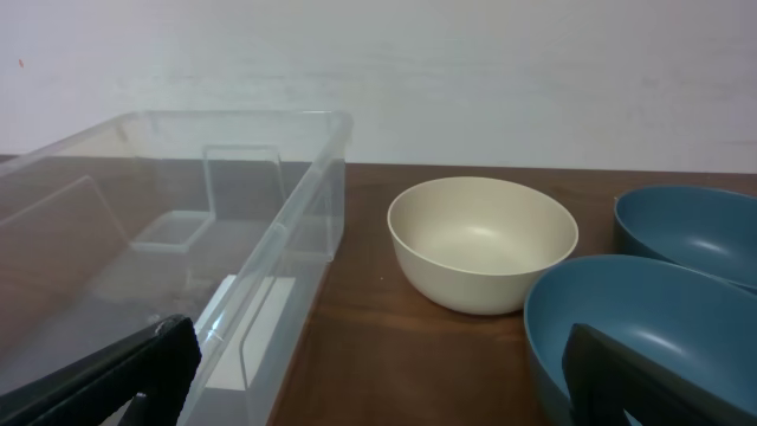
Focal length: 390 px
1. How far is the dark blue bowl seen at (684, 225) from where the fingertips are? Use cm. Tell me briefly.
44.2 centimetres, roughly.
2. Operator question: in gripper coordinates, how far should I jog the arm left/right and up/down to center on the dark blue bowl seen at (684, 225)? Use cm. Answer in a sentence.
You'd move 32.1 centimetres right and 10.7 centimetres down.
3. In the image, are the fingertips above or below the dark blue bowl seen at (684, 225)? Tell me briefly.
The fingertips appear below the dark blue bowl seen at (684, 225) in the image.
